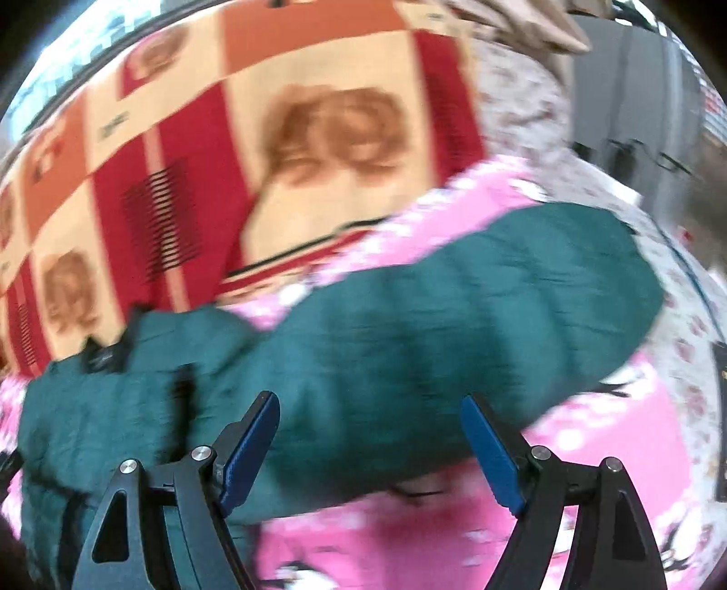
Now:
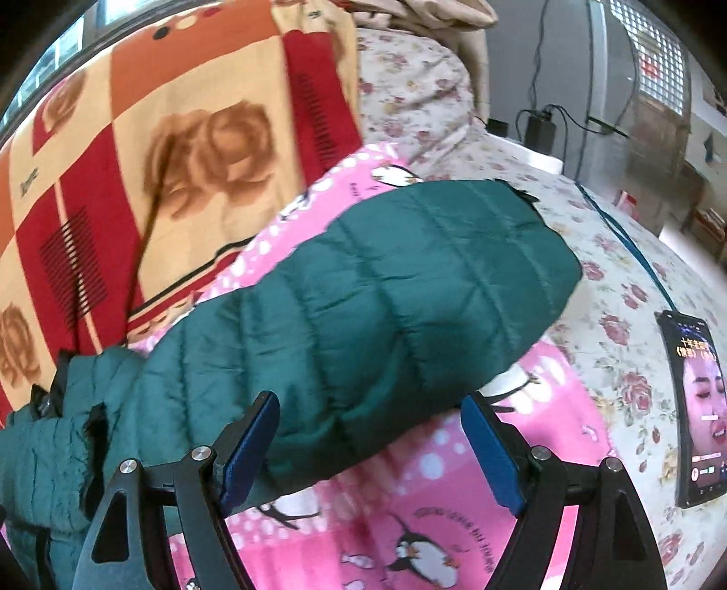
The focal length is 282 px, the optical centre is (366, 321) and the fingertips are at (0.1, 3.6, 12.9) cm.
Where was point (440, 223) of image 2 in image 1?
[578, 241]
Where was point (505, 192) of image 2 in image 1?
[615, 222]
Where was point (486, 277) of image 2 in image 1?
[610, 291]
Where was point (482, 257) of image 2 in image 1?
[605, 275]
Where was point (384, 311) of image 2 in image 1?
[546, 307]
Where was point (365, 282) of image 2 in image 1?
[528, 280]
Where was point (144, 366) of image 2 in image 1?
[269, 330]
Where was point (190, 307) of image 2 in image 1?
[305, 278]
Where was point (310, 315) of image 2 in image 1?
[476, 300]
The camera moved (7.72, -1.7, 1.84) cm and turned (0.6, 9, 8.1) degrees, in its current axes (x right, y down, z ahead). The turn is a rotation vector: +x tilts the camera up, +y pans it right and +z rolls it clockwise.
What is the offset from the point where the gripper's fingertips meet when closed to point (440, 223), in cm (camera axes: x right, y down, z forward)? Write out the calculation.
In image 1: (578, 241)
Lens distortion: too large to triangulate
Estimated depth ≈ 16.4 cm
Right of the camera ≈ 4.6 cm
Down from the camera ≈ -6.1 cm
From the fingertips = (right, down, depth) - fingertips = (4.6, -6.1, 16.4) - (0.1, 3.6, 12.9) = (4.5, -9.7, 3.5) cm
Would the fingertips close on that exact spot? no
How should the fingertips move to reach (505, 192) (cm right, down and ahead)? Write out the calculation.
In image 1: (615, 222)
Lens distortion: too large to triangulate
Estimated depth ≈ 17.9 cm
Right of the camera ≈ 10.6 cm
Down from the camera ≈ -9.9 cm
From the fingertips = (right, down, depth) - fingertips = (10.6, -9.9, 17.9) - (0.1, 3.6, 12.9) = (10.5, -13.5, 5.0) cm
Would the fingertips close on that exact spot? no
